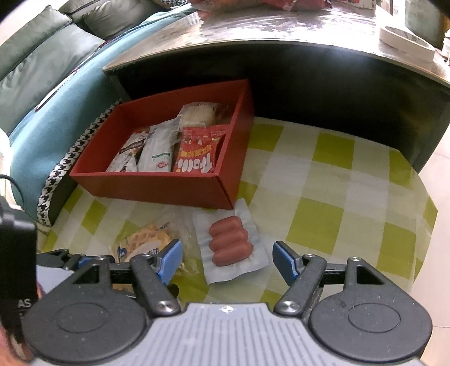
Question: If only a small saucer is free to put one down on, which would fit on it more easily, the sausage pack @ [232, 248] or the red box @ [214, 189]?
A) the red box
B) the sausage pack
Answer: B) the sausage pack

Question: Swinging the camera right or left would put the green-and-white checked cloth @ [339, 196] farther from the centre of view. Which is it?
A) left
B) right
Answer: A) left

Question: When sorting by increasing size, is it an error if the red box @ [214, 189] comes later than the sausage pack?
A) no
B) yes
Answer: A) no

